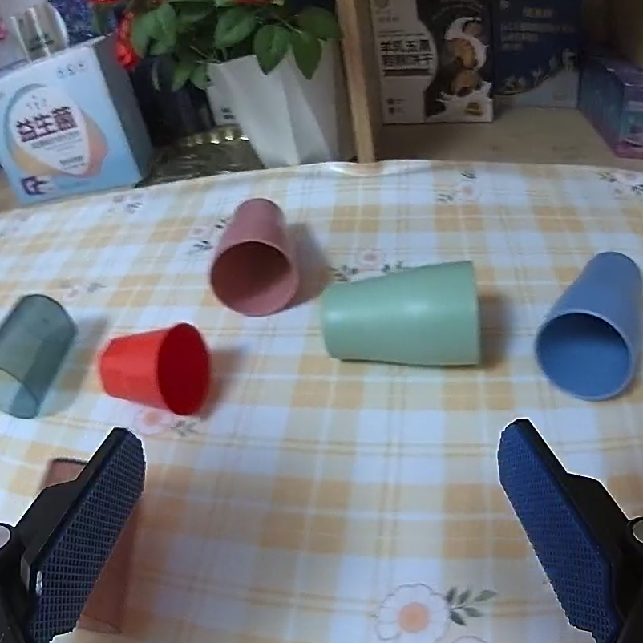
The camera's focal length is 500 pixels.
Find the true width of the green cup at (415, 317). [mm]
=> about 62 millimeters
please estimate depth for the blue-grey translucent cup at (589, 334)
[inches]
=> about 12.5 inches
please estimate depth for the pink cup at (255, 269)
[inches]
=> about 17.0 inches
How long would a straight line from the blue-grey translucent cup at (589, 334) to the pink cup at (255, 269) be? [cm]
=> about 27.9 centimeters
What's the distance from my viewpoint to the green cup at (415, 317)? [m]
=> about 0.309 meters
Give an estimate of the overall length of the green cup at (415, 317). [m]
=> about 0.104 meters
